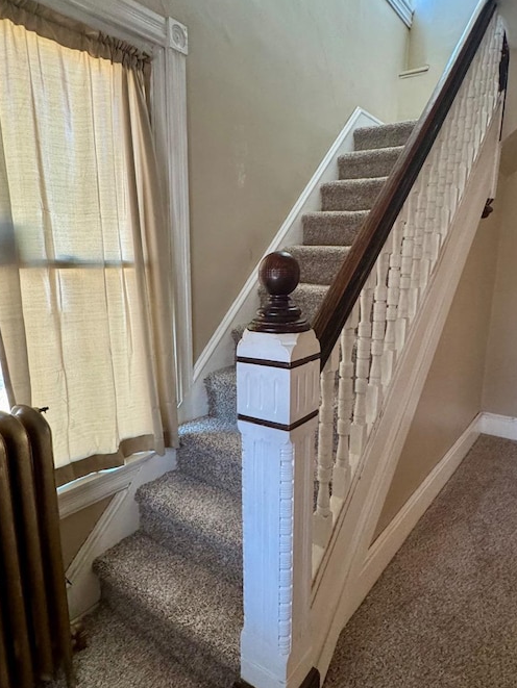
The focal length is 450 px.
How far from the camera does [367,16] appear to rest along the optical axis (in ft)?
10.6

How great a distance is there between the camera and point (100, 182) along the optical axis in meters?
1.53

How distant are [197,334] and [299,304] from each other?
0.51m

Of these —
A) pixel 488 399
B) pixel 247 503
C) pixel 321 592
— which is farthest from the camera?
pixel 488 399

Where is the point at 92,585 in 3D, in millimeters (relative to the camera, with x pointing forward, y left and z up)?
(1661, 633, -922)

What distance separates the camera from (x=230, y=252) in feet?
7.32

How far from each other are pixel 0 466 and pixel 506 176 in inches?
128

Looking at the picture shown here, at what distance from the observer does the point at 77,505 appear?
159 cm

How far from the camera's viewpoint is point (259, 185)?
2.36m

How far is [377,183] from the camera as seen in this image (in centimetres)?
261

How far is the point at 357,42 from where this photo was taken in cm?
314

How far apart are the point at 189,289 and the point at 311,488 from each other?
1182mm

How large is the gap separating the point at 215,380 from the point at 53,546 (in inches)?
40.3

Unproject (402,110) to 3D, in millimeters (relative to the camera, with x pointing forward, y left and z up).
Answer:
(3741, -1184, 1913)

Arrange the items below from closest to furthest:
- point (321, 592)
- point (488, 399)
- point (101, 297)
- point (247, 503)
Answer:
point (247, 503) < point (321, 592) < point (101, 297) < point (488, 399)

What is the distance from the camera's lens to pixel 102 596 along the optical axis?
5.51 ft

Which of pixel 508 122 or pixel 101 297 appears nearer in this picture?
pixel 101 297

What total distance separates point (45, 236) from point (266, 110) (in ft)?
4.85

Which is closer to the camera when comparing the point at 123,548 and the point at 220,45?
the point at 123,548

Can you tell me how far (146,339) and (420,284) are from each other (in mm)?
1061

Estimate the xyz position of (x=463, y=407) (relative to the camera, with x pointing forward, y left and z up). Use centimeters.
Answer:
(276, -126, -39)

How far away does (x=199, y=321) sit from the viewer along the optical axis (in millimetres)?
2104

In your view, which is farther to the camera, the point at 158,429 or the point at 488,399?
the point at 488,399
